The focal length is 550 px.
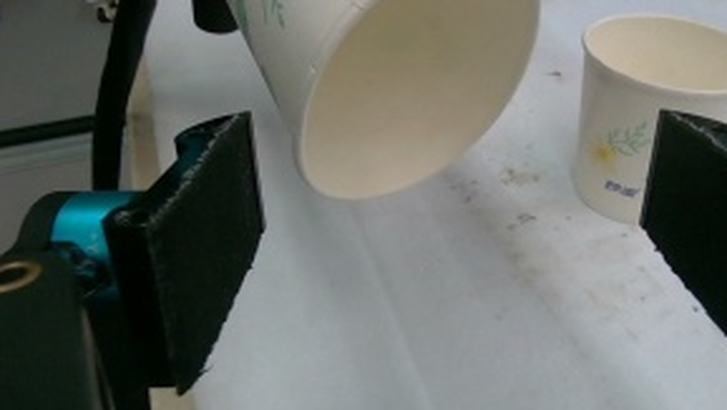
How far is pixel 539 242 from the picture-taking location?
25.2 centimetres

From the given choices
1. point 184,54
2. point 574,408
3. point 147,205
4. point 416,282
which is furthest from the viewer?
point 184,54

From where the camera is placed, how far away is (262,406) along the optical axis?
205 mm

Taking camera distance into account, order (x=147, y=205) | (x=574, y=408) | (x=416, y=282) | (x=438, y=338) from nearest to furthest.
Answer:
(x=147, y=205) < (x=574, y=408) < (x=438, y=338) < (x=416, y=282)

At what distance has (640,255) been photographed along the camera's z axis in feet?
0.795

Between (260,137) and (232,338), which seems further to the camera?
(260,137)

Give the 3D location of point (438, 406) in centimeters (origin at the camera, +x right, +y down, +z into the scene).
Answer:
(2.8, 7.3, 20.0)

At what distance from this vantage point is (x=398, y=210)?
10.78 inches

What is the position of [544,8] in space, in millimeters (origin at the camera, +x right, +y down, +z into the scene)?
(152, -164, 439)

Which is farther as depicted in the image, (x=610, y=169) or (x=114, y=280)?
(x=610, y=169)

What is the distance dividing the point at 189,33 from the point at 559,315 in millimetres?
349

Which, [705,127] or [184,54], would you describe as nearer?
[705,127]

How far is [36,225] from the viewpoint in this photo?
8.4 centimetres

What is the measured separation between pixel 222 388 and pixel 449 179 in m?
0.148

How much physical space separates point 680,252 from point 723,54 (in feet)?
0.602

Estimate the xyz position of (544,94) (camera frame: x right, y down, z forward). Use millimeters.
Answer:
(118, -72, 344)

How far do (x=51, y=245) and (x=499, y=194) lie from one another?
0.226 m

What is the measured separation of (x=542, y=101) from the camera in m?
0.337

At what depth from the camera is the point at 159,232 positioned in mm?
73

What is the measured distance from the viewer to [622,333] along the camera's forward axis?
0.215m

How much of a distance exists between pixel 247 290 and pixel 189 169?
166 millimetres

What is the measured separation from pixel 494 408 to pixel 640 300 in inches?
3.23

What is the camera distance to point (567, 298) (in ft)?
0.749
